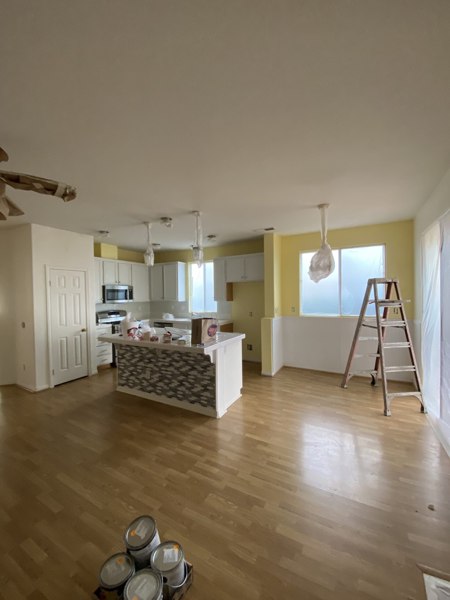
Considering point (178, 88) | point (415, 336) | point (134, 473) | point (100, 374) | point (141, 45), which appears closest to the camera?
point (141, 45)

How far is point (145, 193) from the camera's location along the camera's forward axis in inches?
102

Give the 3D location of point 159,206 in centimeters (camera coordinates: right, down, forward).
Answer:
(-81, -115, 299)

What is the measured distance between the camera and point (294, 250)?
4.70 m

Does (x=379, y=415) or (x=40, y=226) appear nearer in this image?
(x=379, y=415)

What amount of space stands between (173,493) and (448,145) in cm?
331

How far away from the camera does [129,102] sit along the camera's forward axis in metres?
1.34

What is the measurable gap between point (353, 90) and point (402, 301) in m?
2.79

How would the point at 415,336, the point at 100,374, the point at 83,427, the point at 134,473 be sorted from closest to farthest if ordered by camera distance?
the point at 134,473 < the point at 83,427 < the point at 415,336 < the point at 100,374

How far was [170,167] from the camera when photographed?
2.06 m

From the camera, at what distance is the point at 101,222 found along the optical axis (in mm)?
3598

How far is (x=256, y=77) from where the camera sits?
3.93ft

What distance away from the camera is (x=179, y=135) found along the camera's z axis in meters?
1.63

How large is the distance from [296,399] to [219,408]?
114cm

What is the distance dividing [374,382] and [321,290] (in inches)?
67.7

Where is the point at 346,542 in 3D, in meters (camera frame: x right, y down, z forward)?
(0.73, 1.44, 1.44)

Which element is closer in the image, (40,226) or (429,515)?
(429,515)

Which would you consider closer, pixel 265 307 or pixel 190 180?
pixel 190 180

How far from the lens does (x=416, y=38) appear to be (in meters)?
1.03

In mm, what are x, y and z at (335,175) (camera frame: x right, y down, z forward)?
(1019, -1147, 2225)

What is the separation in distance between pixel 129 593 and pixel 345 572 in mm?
1094

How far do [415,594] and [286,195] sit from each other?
3020mm

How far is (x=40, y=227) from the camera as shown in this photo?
12.5ft
